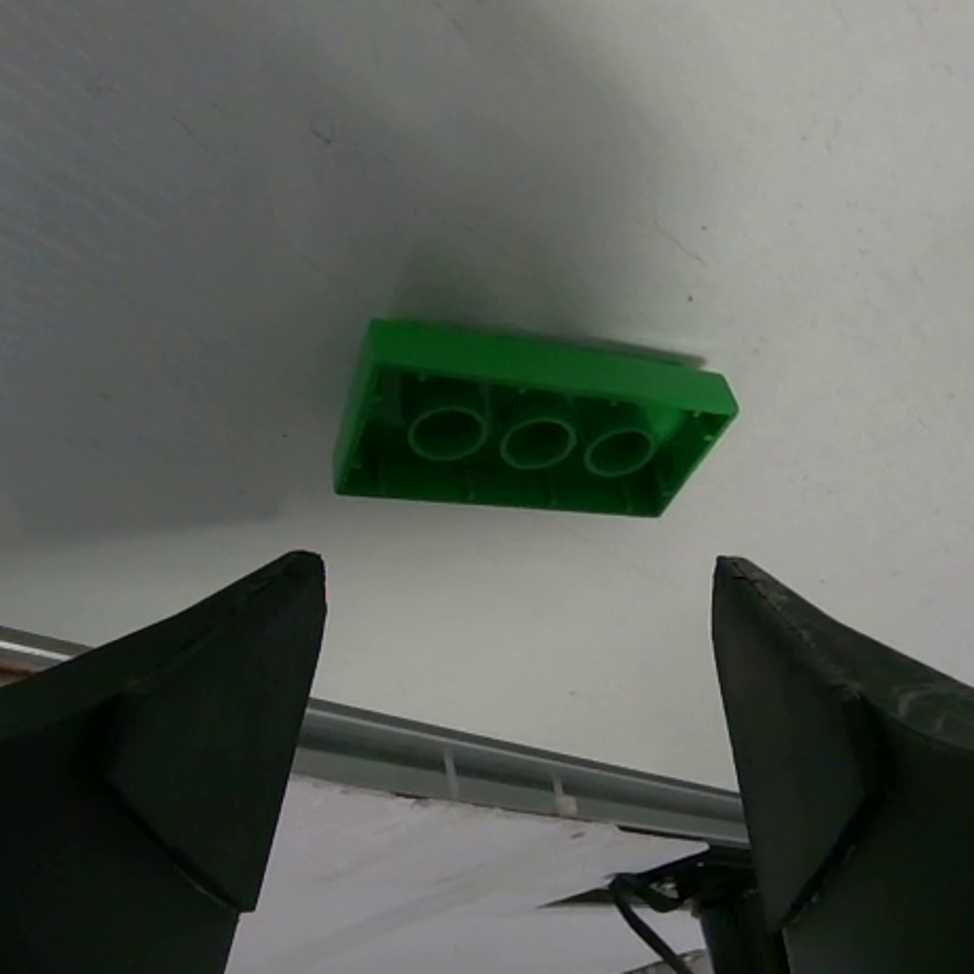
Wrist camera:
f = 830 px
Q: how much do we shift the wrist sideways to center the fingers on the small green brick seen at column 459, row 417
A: 0.4 inches to the left or so.
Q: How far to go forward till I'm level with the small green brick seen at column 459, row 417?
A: Something like 0.6 inches.
